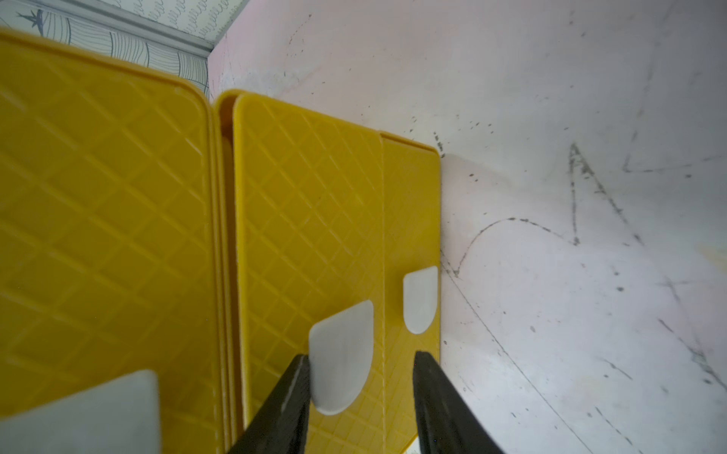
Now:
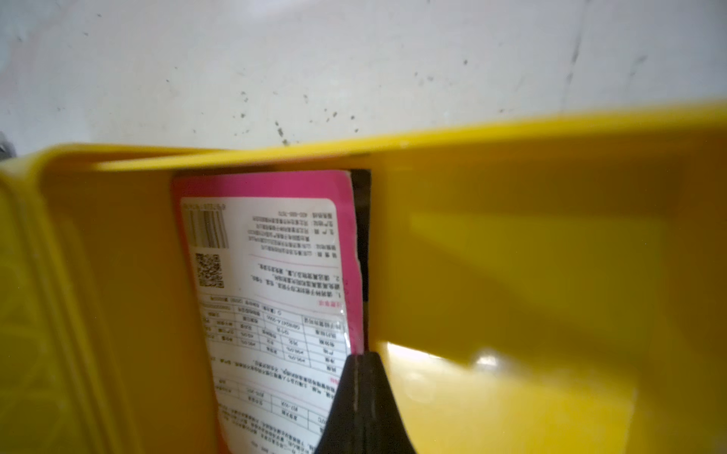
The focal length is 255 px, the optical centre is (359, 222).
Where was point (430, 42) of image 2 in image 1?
[547, 77]
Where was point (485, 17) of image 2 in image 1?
[586, 60]
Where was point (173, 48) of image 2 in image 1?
[370, 96]
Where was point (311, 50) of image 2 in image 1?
[464, 89]
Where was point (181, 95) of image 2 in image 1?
[370, 122]
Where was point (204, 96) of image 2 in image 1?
[386, 121]
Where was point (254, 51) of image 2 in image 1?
[425, 93]
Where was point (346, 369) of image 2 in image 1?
moved
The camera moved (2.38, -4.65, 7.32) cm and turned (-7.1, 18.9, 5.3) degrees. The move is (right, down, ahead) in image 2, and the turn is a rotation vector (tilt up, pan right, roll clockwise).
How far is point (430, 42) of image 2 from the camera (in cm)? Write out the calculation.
Same point in image 1: (547, 77)
Lens distortion: small, but non-square pixels can throw off triangulation
Depth by eye ≈ 8.2 cm
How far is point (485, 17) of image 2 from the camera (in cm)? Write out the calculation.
Same point in image 1: (586, 60)
Lens distortion: small, but non-square pixels can throw off triangulation
Depth by eye ≈ 7.5 cm
